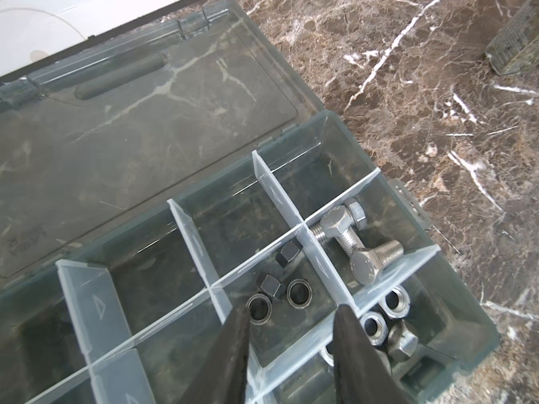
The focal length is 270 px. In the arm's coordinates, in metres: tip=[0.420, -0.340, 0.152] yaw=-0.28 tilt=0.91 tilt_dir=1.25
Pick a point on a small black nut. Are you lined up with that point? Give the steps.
Small black nut: pixel (271, 286)
Going straight down, the gripper lands at: (280, 312)
Gap right in the image ≈ -0.007 m
Gap up in the image ≈ 0.017 m
Image right, in the arm's axes = (cos(yaw), sin(yaw)) = (cos(-0.28), sin(-0.28)) = (0.961, -0.276)
Image up, in the arm's axes = (-sin(yaw), cos(yaw)) = (0.276, 0.961)
Move = gap right × image right + gap up × image up = -0.007 × (0.961, -0.276) + 0.017 × (0.276, 0.961) = (-0.002, 0.018) m
New position = tip + move = (0.420, -0.340) + (-0.002, 0.018) = (0.418, -0.322) m
Length of the move = √((-0.002)² + 0.018²) = 0.018 m
Lined up (within 0.02 m)? 0.018 < 0.02, so yes
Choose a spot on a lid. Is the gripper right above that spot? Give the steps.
Lid: pixel (74, 146)
Going straight down, the gripper lands at: (280, 312)
Gap right in the image ≈ -0.200 m
Gap up in the image ≈ 0.135 m
Image right, in the arm's axes = (cos(yaw), sin(yaw)) = (cos(-0.28), sin(-0.28)) = (0.961, -0.276)
Image up, in the arm's axes = (-sin(yaw), cos(yaw)) = (0.276, 0.961)
Move = gap right × image right + gap up × image up = -0.200 × (0.961, -0.276) + 0.135 × (0.276, 0.961) = (-0.155, 0.185) m
New position = tip + move = (0.420, -0.340) + (-0.155, 0.185) = (0.265, -0.155) m
Length of the move = √((-0.155)² + 0.185²) = 0.241 m
Lined up (within 0.02 m)? 0.241 ≥ 0.02, so no
